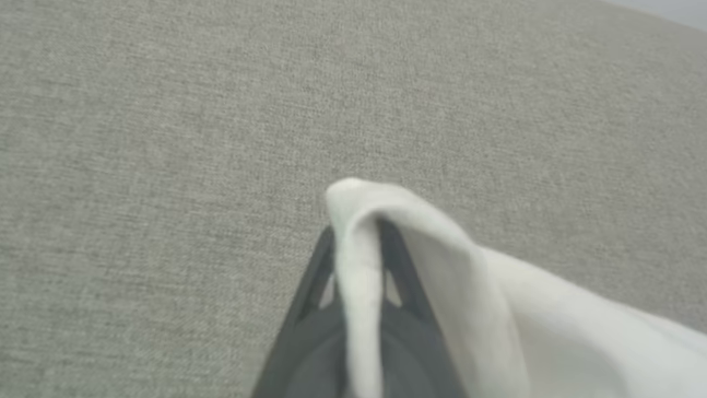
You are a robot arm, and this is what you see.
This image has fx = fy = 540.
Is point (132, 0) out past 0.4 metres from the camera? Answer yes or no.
no

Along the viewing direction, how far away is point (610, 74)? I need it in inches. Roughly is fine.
~11 inches

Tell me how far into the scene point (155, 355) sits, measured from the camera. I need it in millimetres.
~132 millimetres

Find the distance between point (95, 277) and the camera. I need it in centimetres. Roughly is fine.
~14 centimetres

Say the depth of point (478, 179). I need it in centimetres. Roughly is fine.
~20 centimetres

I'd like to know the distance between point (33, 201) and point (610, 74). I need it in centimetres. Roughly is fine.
~27 centimetres

